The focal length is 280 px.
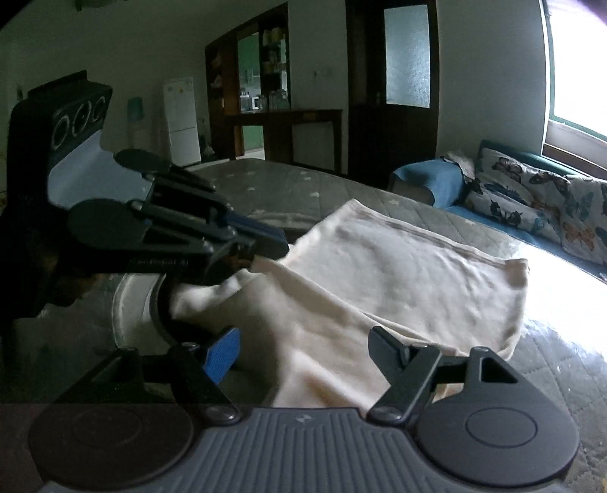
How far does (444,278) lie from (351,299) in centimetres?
10.9

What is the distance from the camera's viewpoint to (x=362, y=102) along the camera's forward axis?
86.88 inches

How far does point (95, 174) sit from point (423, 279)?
1.005ft

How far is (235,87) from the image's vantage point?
3743 millimetres

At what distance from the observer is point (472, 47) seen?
46.90 inches

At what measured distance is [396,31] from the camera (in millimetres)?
1771

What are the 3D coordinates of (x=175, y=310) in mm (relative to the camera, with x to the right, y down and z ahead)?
(-124, 46, 251)

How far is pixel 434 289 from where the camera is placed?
26.4cm

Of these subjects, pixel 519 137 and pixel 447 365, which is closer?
pixel 447 365

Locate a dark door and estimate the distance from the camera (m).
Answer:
(401, 87), 2.093 m

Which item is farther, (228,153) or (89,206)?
(228,153)

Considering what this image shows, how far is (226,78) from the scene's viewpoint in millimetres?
3577

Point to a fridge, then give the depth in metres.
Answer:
(182, 118), 3.445 metres

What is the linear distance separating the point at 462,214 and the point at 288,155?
2217 millimetres

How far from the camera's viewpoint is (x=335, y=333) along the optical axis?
0.217 m

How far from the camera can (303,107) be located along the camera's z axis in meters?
2.583

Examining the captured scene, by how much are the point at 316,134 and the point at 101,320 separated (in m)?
2.742

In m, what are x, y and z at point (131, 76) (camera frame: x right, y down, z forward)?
(-2.647, -2.867, 3.011)

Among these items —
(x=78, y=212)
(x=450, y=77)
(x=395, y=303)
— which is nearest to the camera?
(x=78, y=212)
